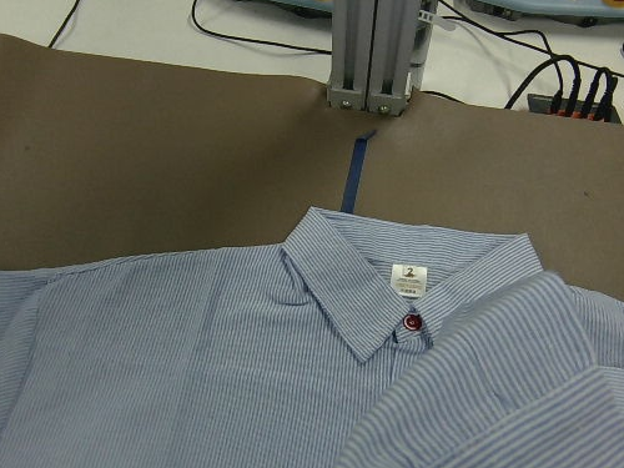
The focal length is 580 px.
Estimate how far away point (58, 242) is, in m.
0.444
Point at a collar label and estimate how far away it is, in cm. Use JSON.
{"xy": [409, 277], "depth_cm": 42.5}
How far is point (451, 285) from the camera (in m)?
0.415
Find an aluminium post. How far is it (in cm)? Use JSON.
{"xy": [377, 25], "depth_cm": 42.1}
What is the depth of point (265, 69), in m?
0.672
